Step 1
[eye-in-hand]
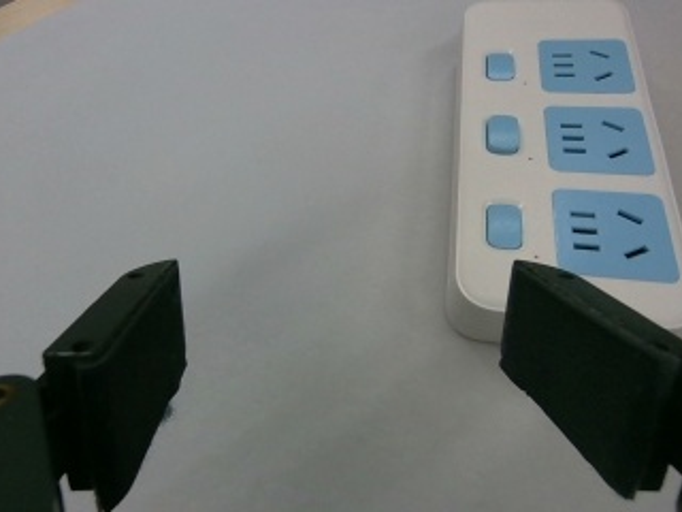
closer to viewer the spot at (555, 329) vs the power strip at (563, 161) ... spot at (555, 329)
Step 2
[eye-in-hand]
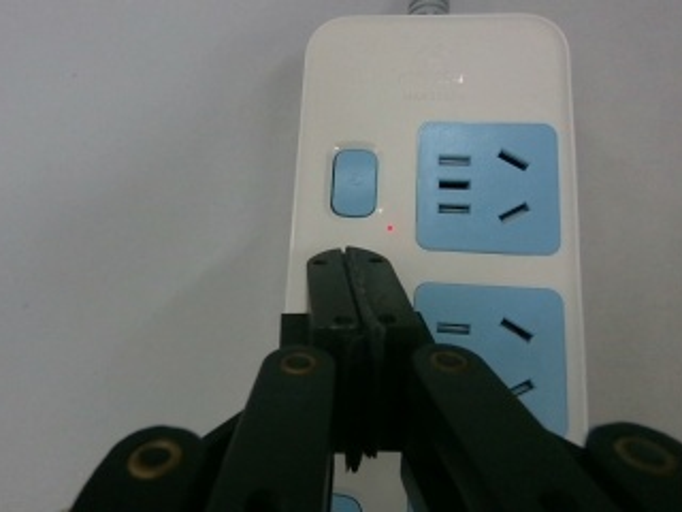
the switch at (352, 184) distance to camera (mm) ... 123
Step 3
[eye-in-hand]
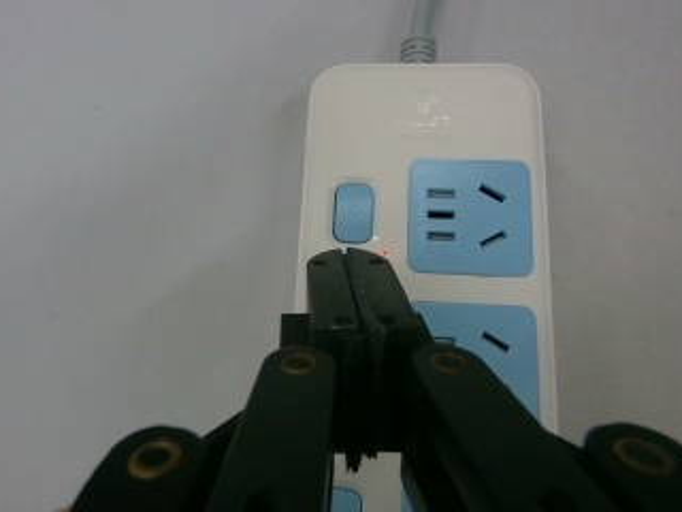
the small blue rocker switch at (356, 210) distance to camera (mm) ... 140
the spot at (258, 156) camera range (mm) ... 176
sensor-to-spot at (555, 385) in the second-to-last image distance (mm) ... 111
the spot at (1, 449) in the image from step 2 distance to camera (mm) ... 138
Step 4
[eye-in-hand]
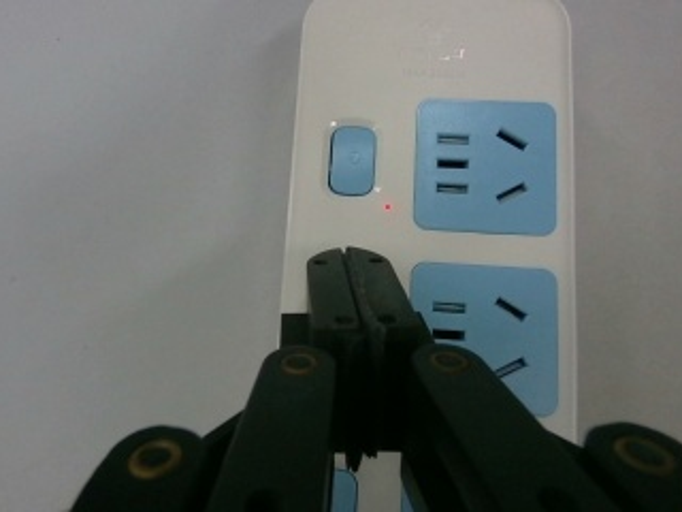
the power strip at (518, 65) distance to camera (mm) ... 125
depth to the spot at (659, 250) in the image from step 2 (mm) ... 146
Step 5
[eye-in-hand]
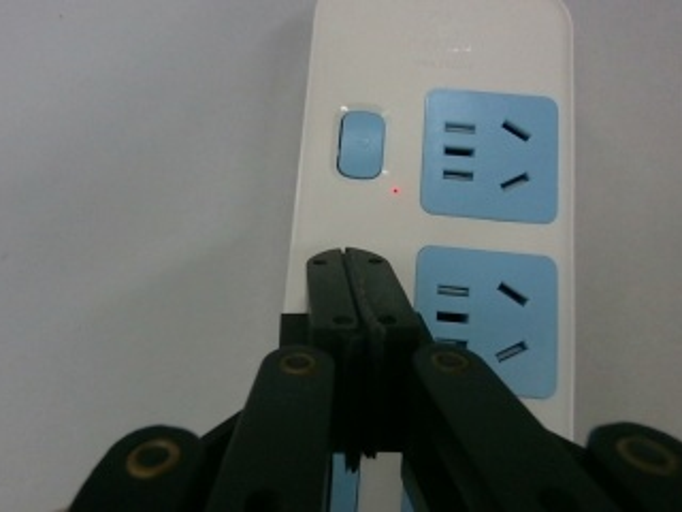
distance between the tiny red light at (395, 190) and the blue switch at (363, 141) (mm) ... 16
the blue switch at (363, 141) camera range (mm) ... 123
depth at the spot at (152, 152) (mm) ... 149
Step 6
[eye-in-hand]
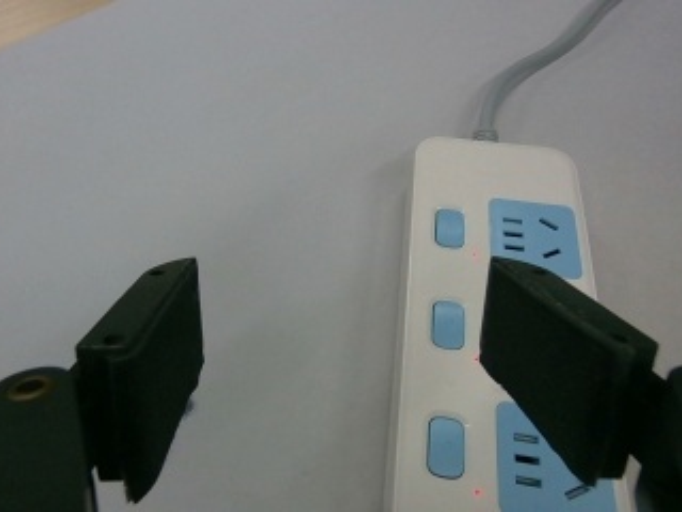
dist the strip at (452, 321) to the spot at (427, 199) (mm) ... 56
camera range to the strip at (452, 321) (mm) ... 175
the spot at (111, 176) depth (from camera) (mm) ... 236
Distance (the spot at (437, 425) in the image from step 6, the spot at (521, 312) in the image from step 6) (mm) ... 80
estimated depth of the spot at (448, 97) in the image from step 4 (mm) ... 124
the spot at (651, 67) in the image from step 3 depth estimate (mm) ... 182
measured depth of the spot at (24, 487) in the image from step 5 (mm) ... 128
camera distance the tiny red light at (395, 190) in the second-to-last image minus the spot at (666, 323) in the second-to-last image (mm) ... -28
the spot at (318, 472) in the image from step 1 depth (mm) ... 154
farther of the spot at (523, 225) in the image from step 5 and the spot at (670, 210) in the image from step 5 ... spot at (670, 210) in the image from step 5
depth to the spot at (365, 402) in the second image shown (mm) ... 79
